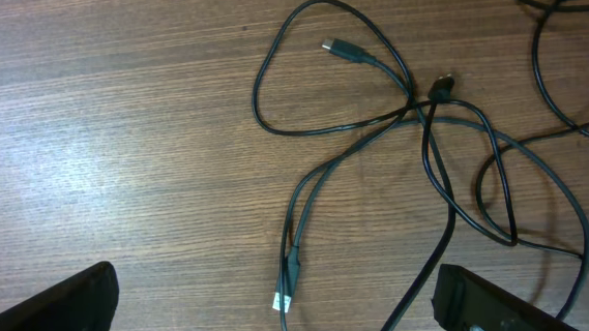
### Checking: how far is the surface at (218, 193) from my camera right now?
25.5cm

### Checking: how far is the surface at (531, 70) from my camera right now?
25.8cm

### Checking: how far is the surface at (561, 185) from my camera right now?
25.4cm

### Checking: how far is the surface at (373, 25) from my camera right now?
25.7cm

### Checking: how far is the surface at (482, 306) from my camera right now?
7.9cm

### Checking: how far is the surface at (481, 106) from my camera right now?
25.7cm

